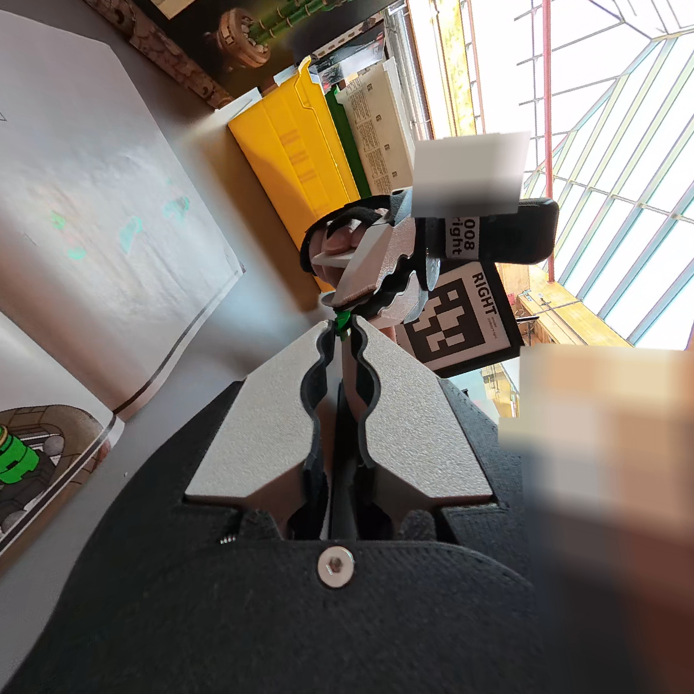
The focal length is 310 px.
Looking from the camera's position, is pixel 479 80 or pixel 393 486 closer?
pixel 393 486

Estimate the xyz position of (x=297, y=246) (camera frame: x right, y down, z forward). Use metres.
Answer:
(-0.076, -0.154, 0.479)

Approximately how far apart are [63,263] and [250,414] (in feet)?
0.43

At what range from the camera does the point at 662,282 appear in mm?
4728

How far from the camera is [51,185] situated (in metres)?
0.15

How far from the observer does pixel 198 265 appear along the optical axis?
0.24 metres

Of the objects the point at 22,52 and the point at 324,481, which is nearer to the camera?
the point at 22,52

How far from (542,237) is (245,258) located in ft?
0.86

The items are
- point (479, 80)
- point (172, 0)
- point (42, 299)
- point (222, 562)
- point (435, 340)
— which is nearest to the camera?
point (222, 562)

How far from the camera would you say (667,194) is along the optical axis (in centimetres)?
475.1

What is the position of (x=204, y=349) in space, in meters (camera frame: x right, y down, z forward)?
(-0.101, 0.002, 0.220)

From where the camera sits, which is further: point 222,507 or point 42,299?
point 42,299

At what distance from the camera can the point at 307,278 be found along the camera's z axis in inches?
19.60

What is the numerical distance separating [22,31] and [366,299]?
8.78 inches

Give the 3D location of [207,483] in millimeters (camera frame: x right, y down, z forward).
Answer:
(-30, 29, 66)

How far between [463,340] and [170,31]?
641mm

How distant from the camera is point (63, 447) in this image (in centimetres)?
11.9

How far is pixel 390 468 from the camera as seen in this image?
0.07 meters

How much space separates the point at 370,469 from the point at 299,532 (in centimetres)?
23.2

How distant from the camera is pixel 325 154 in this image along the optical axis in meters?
0.39

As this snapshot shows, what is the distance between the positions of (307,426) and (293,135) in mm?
401

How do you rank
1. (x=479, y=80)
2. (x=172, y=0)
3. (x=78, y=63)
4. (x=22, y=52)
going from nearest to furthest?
1. (x=22, y=52)
2. (x=78, y=63)
3. (x=172, y=0)
4. (x=479, y=80)

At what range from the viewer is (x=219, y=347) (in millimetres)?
238
